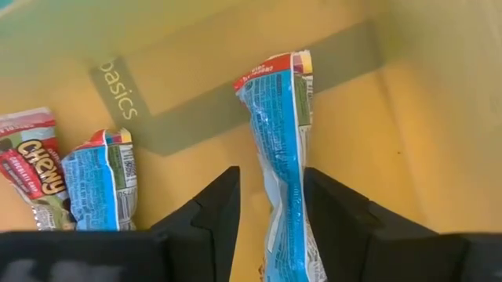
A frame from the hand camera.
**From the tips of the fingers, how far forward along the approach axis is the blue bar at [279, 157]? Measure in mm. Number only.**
13

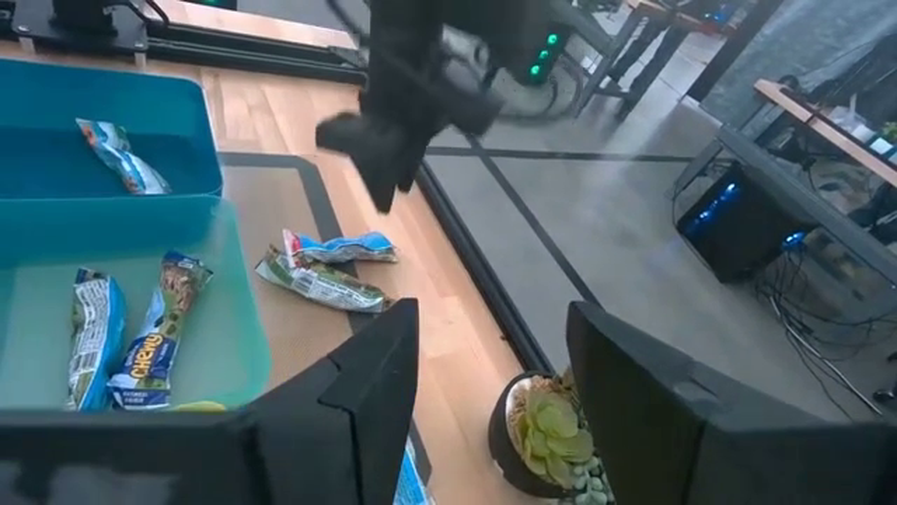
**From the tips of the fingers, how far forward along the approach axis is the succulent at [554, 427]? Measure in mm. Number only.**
180

